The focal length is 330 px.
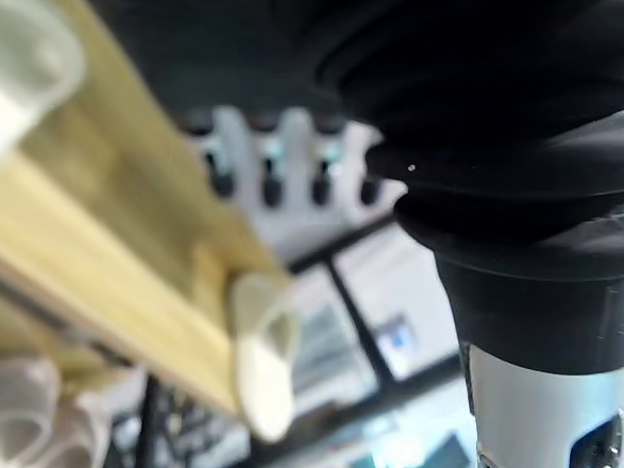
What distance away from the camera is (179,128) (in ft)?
0.361

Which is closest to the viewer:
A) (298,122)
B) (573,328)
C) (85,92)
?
(573,328)

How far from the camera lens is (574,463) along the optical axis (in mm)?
101

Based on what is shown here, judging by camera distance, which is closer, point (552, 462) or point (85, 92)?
point (552, 462)

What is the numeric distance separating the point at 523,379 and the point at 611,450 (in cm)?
3.9

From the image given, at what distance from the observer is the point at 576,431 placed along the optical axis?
9.5cm

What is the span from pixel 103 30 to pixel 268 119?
23.7 cm

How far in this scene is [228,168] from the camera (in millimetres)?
142

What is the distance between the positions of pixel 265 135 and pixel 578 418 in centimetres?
14.3

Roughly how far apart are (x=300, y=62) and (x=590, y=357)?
4.13 inches

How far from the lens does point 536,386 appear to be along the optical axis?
95 millimetres

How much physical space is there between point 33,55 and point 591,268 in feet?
0.893

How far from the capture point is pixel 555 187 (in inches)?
2.46

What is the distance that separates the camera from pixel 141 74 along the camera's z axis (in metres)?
0.090

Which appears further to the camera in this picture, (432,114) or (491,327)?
(491,327)

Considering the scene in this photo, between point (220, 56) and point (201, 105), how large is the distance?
21mm

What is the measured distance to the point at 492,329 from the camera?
9.5cm

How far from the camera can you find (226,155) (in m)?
0.138

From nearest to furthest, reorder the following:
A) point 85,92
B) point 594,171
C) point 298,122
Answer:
1. point 594,171
2. point 298,122
3. point 85,92

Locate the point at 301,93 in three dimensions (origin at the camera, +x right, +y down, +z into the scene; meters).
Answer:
(-0.003, -0.038, 0.094)

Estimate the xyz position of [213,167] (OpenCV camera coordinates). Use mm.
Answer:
(-40, -27, 139)

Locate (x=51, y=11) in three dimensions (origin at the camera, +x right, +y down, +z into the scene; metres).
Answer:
(-0.145, -0.123, 0.194)

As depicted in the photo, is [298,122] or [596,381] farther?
[298,122]
